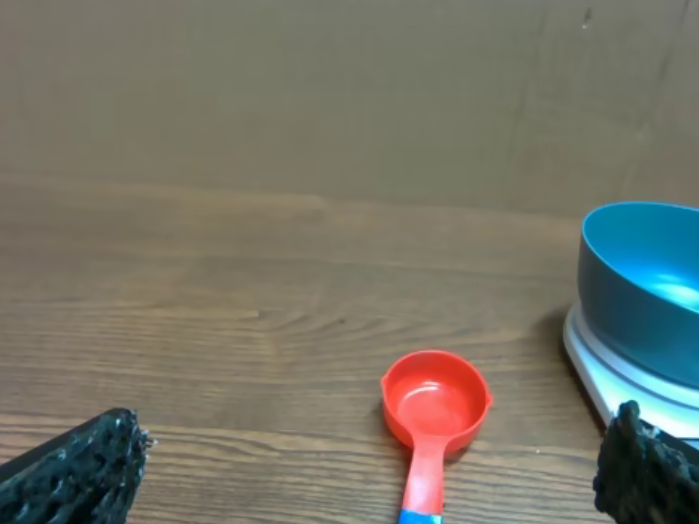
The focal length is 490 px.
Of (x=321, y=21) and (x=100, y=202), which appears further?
(x=100, y=202)

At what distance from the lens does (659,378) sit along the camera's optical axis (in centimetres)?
29.4

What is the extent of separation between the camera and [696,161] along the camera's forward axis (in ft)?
1.835

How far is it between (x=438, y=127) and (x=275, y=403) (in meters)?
0.381

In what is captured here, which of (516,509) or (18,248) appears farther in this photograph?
(18,248)

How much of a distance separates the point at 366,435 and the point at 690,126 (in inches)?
20.78

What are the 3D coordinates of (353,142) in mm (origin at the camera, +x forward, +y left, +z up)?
(579, -5, 142)

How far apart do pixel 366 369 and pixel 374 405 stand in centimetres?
3.3

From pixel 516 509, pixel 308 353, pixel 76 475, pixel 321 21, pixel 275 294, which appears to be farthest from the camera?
pixel 321 21

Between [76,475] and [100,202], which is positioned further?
[100,202]

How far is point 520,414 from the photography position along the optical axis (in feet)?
1.037

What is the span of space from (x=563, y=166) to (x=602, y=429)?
1.192 feet

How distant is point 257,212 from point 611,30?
0.433 meters

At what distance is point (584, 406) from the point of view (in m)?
0.323

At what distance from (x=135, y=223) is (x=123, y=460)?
479mm

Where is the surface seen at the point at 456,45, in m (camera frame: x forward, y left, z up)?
(0.517, -0.116, 0.233)

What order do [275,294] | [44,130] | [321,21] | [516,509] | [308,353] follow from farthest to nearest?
[44,130] → [321,21] → [275,294] → [308,353] → [516,509]

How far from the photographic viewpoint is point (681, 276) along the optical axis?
376mm

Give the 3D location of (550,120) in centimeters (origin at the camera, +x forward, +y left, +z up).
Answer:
(54.8, -23.3, 16.5)

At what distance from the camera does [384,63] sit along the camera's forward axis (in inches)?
20.94

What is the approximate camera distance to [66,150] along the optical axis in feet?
1.996

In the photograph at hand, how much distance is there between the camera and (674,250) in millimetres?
375

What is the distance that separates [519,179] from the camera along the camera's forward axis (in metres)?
0.587
